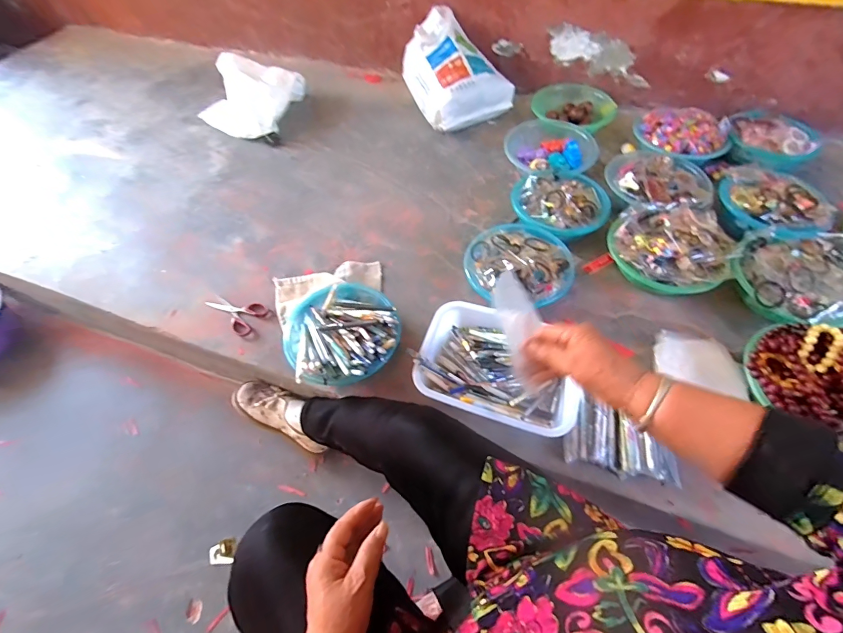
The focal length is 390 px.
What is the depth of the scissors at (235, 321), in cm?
87.9
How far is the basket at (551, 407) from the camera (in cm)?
73.9
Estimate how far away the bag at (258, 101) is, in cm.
126.6
